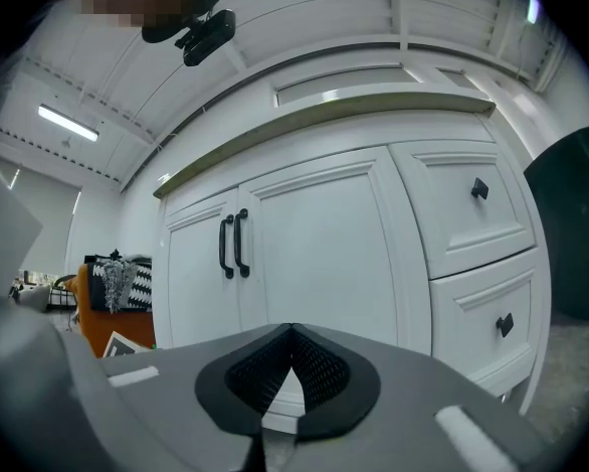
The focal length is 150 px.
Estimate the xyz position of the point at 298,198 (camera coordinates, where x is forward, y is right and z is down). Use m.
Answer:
(0.250, 0.006, -0.062)

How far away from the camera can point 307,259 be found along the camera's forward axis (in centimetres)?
22.0

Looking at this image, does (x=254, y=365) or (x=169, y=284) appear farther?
(x=169, y=284)

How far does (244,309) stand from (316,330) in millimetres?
176

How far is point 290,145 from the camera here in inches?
10.97

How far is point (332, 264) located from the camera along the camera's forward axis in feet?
0.680

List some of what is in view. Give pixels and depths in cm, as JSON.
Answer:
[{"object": "cabinet", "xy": [313, 249], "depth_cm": 22.1}]

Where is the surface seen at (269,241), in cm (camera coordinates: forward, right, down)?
(24.6, -4.0, 0.8)

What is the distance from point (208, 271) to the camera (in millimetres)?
274

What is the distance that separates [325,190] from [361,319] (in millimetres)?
198

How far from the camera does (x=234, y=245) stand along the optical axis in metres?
0.237

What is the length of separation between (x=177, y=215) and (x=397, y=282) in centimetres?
49.3

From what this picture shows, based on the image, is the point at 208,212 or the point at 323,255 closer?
the point at 323,255

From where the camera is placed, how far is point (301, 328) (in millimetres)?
94

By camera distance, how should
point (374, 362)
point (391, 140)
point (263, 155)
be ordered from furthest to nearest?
point (263, 155) > point (391, 140) > point (374, 362)

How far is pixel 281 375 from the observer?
82 millimetres

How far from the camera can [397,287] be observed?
0.559 feet

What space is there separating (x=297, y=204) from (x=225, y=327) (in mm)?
250
